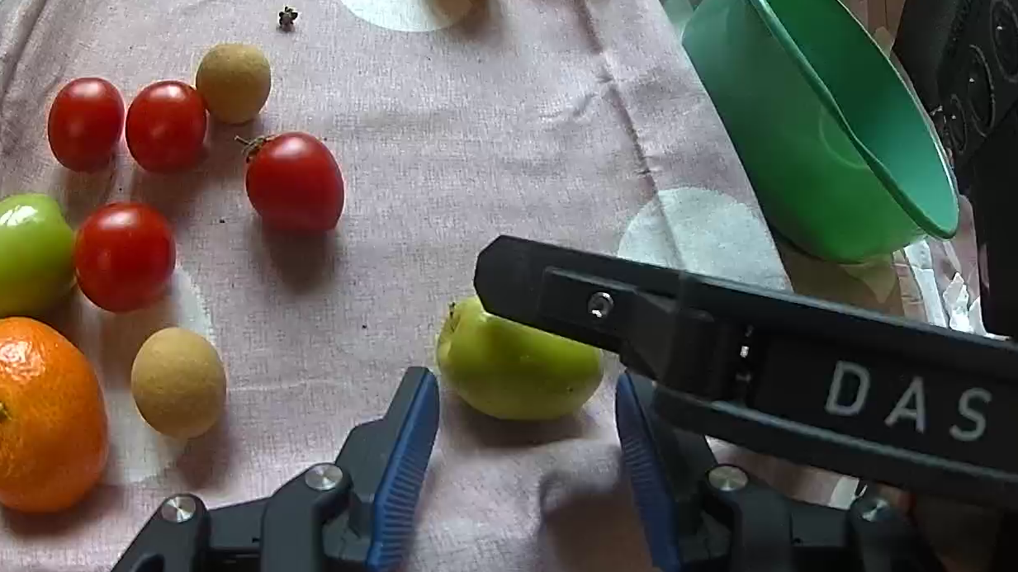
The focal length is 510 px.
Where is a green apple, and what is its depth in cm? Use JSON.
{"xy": [508, 368], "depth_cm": 12.0}
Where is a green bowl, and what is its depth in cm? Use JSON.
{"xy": [843, 159], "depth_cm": 17.5}
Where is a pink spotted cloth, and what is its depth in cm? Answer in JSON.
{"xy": [544, 111], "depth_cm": 20.4}
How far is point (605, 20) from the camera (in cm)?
22.9
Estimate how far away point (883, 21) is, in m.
0.54
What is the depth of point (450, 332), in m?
0.13
